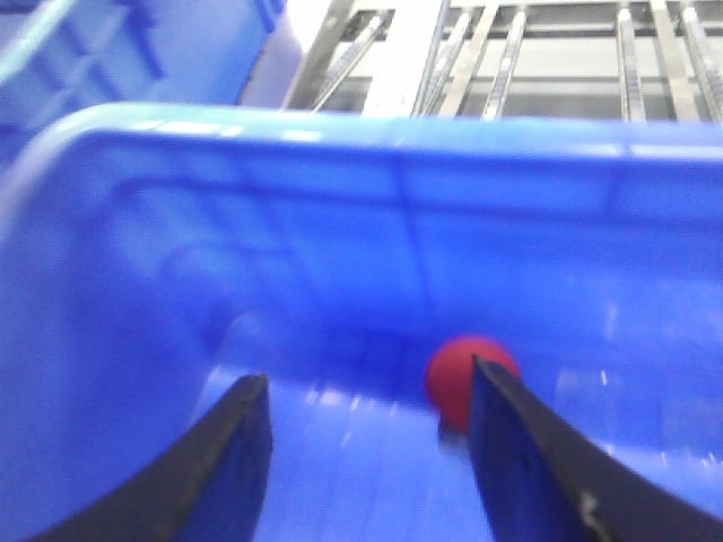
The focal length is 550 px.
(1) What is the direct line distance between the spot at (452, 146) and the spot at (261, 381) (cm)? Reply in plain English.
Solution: ~9.6 centimeters
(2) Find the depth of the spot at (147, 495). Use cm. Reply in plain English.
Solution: The spot at (147, 495) sits about 7.3 centimeters away.
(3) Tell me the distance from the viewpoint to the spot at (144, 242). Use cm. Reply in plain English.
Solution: The camera is 25.3 centimeters from the spot at (144, 242).
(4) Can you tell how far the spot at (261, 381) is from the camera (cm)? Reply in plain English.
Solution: Looks like 11.0 centimeters.
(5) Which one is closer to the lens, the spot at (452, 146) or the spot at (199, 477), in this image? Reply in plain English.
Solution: The spot at (199, 477) is nearer.
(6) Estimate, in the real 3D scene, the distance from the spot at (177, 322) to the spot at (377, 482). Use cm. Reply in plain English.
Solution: roughly 12.9 centimeters
